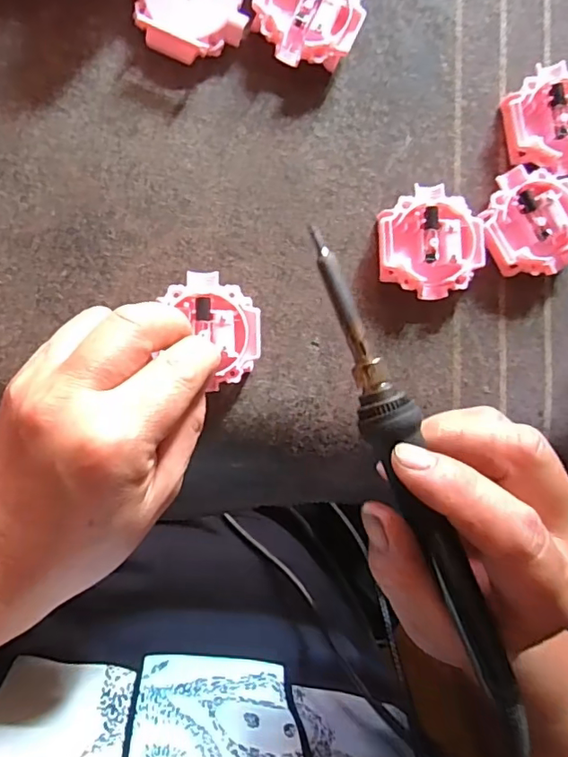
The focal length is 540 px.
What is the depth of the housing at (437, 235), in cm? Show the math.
Endpoints: (430, 186), (430, 300)
True span ≈ 5.8 cm
Span in pixels = 300 - 186 = 114 px
Depth = focal length × true span / span in pixels = 540 × 5.8 / 114 = 27.5 cm
